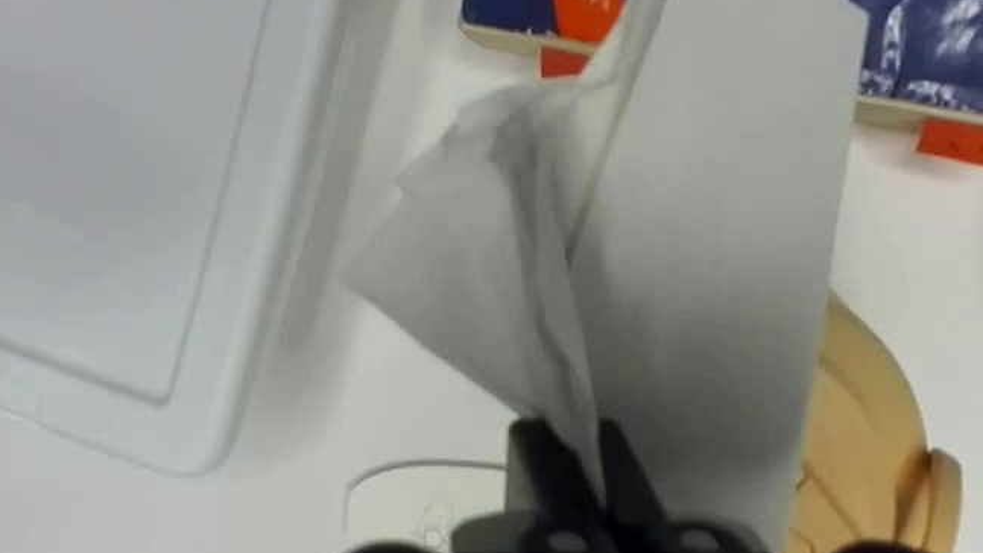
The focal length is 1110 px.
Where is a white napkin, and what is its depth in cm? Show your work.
Location: (597, 252)
Opposite edges: (545, 418), (864, 30)
Apparent span = √((864 − 545)² + (418 − 30)²) = 502 px
Physical span ≈ 7.5 cm
Depth = focal length × physical span ÷ apparent span = 1110 × 7.5 ÷ 502 = 16.6 cm
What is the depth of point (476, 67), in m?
0.453
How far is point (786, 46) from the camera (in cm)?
16.5
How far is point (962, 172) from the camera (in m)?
0.400
